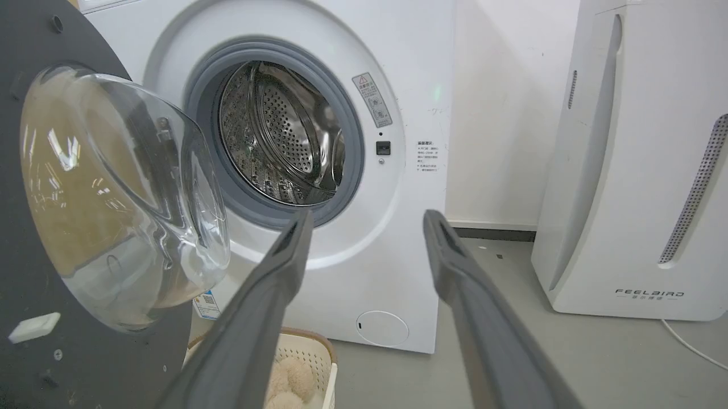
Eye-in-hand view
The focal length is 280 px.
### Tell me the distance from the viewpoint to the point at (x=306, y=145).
~873 mm

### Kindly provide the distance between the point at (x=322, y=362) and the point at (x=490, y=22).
~921 mm

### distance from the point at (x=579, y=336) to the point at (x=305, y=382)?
~629 mm

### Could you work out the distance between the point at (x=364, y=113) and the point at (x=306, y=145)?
~485 mm

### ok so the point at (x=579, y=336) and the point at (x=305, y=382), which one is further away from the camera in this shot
the point at (x=579, y=336)

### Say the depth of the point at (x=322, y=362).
~518 mm

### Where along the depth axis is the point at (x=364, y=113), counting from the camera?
~423 mm

